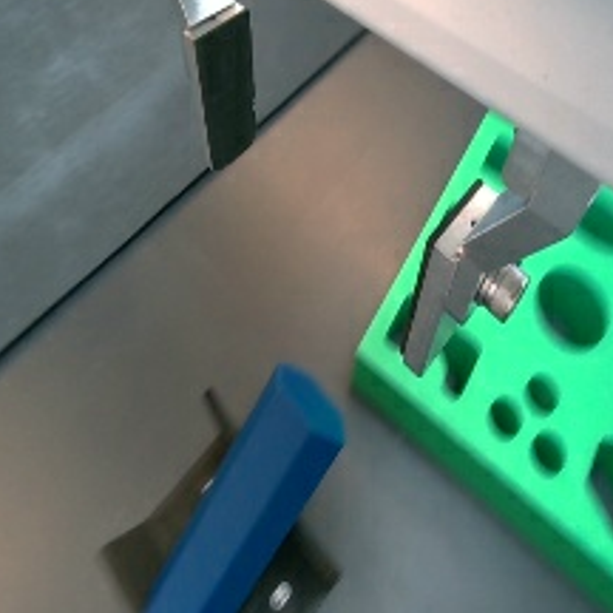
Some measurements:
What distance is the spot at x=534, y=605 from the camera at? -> Looks like 310 mm.
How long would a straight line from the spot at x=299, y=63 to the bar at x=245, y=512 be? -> Somewhere around 371 mm.
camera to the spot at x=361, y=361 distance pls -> Around 329 mm.
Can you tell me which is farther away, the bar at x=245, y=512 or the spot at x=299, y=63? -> Farther: the spot at x=299, y=63
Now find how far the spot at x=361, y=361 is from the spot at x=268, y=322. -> Straight line: 96 mm.
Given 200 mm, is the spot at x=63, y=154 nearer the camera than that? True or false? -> False
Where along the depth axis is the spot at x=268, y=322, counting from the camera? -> Roughly 386 mm from the viewpoint.
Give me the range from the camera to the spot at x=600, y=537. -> About 280 mm from the camera.
